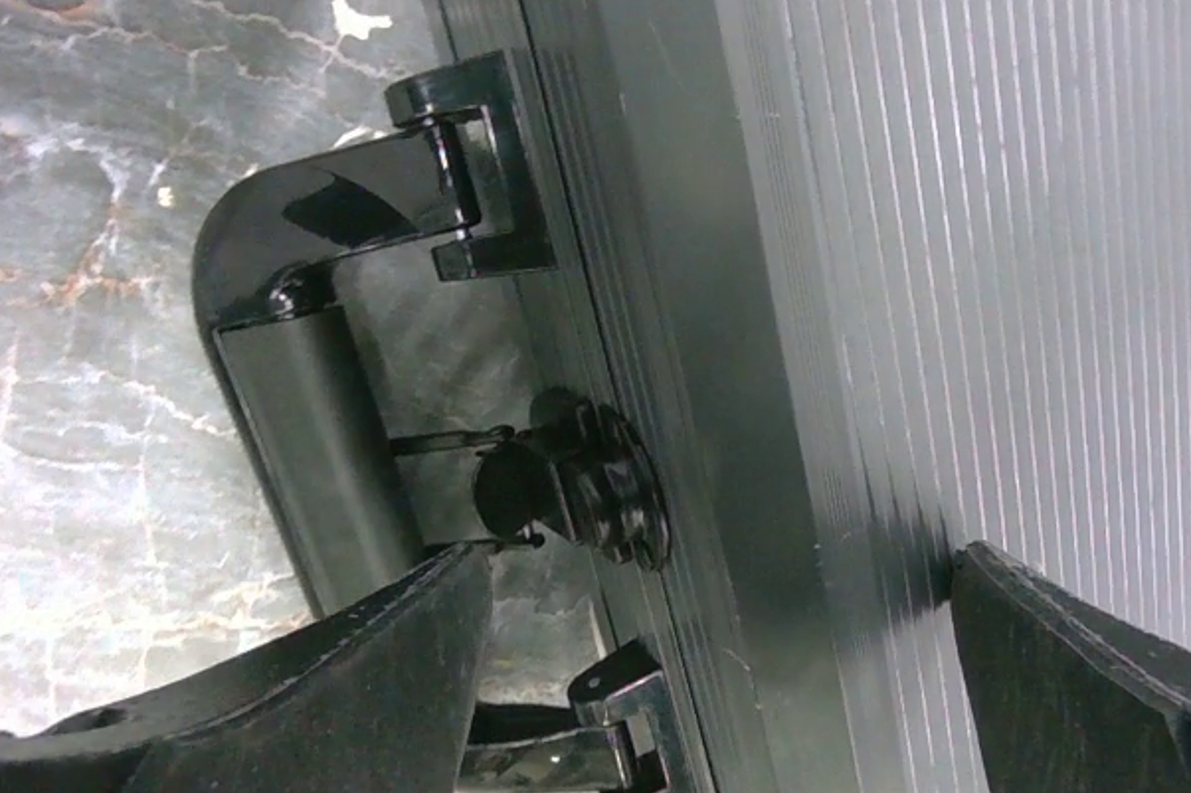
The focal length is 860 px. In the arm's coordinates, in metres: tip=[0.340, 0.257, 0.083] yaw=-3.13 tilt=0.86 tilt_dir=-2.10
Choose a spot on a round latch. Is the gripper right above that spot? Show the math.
Round latch: at (572, 471)
Spot straight below the gripper: (716, 559)
Gap right in the image ~ -0.018 m
Gap up in the image ~ 0.014 m
Image right, in the arm's axes = (cos(yaw), sin(yaw)) = (cos(-3.13), sin(-3.13)) = (-1.000, -0.012)
Image up, in the arm's axes = (-sin(yaw), cos(yaw)) = (0.012, -1.000)
Move = gap right * image right + gap up * image up = -0.018 * (-1.000, -0.012) + 0.014 * (0.012, -1.000) = (0.018, -0.014) m
New position = tip + move = (0.340, 0.257) + (0.018, -0.014) = (0.358, 0.243) m
Length of the move = sqrt(0.018**2 + (-0.014)**2) = 0.023 m
Lined up (within 0.02 m)? 0.023 >= 0.02, so no
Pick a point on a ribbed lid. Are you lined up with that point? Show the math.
Ribbed lid: at (1079, 283)
Spot straight below the gripper: (716, 559)
Gap right in the image ~ 0.066 m
Gap up in the image ~ 0.048 m
Image right, in the arm's axes = (cos(yaw), sin(yaw)) = (cos(-3.13), sin(-3.13)) = (-1.000, -0.012)
Image up, in the arm's axes = (-sin(yaw), cos(yaw)) = (0.012, -1.000)
Move = gap right * image right + gap up * image up = 0.066 * (-1.000, -0.012) + 0.048 * (0.012, -1.000) = (-0.065, -0.049) m
New position = tip + move = (0.340, 0.257) + (-0.065, -0.049) = (0.275, 0.208) m
Length of the move = sqrt((-0.065)**2 + (-0.049)**2) = 0.081 m
Lined up (within 0.02 m)? 0.081 >= 0.02, so no
